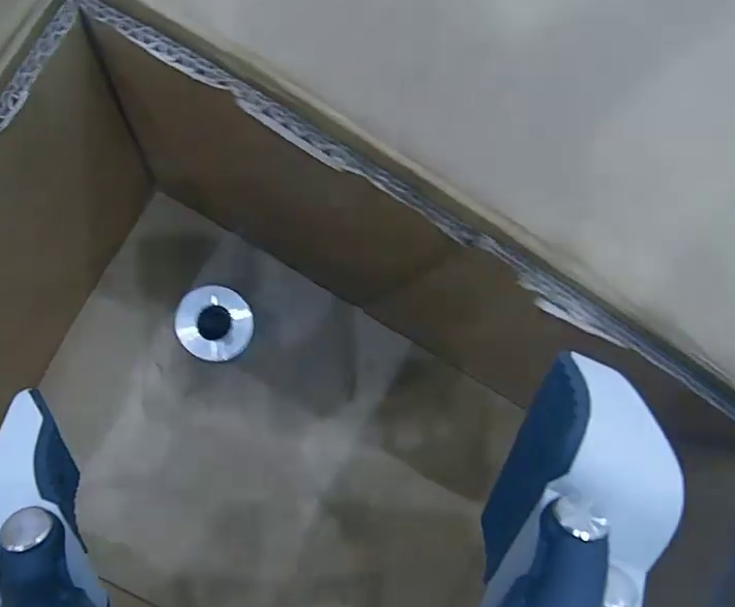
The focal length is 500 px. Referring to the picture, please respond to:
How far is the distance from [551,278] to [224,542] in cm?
23.3

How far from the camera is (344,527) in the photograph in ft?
0.965

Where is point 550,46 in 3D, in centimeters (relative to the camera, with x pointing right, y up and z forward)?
(5.5, 7.6, 16.0)

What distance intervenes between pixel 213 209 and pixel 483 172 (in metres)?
0.170

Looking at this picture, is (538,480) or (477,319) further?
(477,319)

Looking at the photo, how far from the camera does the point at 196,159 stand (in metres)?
0.223

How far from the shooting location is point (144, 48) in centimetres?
15.7

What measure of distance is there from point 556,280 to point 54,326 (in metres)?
0.246

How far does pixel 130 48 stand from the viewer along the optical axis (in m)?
0.161

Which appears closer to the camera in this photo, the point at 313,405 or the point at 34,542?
the point at 34,542

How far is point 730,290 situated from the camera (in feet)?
0.573

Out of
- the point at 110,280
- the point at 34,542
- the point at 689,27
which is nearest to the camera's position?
the point at 34,542

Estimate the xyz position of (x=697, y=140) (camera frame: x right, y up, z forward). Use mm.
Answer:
(103, 49, 166)

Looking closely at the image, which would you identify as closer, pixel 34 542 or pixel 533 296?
pixel 34 542

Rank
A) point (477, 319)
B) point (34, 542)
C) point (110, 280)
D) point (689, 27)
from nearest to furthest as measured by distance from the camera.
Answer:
point (34, 542) → point (689, 27) → point (477, 319) → point (110, 280)

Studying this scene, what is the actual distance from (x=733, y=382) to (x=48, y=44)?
25.5 cm

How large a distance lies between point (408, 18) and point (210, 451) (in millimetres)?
240

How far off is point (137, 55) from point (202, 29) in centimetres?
2.8

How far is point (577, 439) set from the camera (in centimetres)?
8.4

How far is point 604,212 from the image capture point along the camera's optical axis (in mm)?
168

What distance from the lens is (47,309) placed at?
237 mm

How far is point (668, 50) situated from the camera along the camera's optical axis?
0.161 m

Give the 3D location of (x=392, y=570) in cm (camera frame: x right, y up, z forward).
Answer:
(1.5, -16.7, 29.7)
